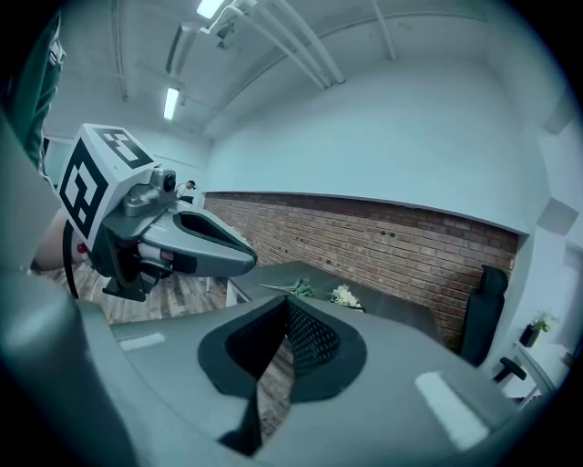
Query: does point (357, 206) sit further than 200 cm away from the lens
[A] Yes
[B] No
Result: B
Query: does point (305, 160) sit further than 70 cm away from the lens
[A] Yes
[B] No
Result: A
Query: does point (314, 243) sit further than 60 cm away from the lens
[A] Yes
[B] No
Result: A
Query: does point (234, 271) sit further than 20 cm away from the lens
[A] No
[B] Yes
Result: A
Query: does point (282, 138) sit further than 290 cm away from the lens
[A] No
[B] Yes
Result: A
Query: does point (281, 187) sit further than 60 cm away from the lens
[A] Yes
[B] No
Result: A
